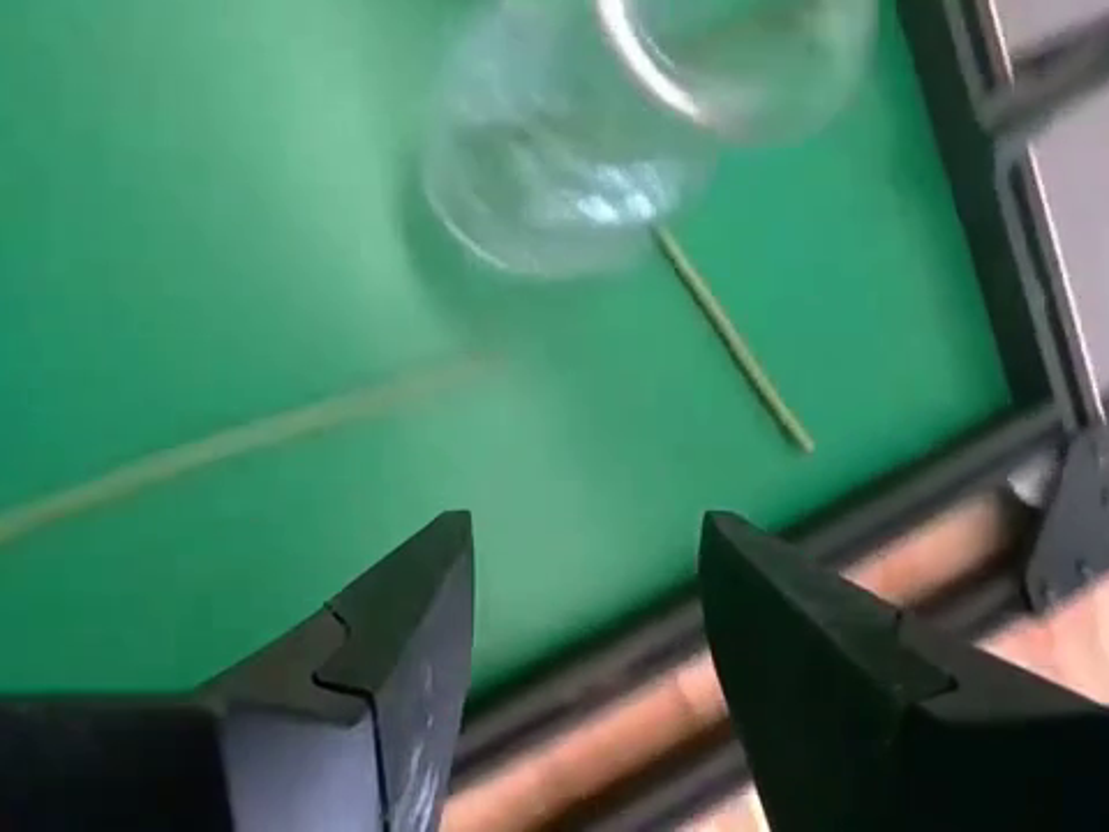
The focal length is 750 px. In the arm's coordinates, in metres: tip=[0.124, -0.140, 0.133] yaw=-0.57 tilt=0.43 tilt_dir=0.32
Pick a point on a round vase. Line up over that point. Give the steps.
Round vase: pixel (694, 95)
Spot straight below the gripper: (435, 466)
Offset right in the image ≈ 0.087 m
Offset up in the image ≈ 0.125 m
Image right, in the arm's axes = (cos(yaw), sin(yaw)) = (cos(-0.57), sin(-0.57)) = (0.842, -0.540)
Image up, in the arm's axes = (-sin(yaw), cos(yaw)) = (0.540, 0.842)
Move = offset right × image right + offset up × image up = 0.087 × (0.842, -0.540) + 0.125 × (0.540, 0.842) = (0.141, 0.058) m
New position = tip + move = (0.124, -0.140) + (0.141, 0.058) = (0.265, -0.082) m
Distance to move = √(0.141² + 0.058²) = 0.152 m
Lined up before moving (within 0.02 m)? 0.152 ≥ 0.02, so no
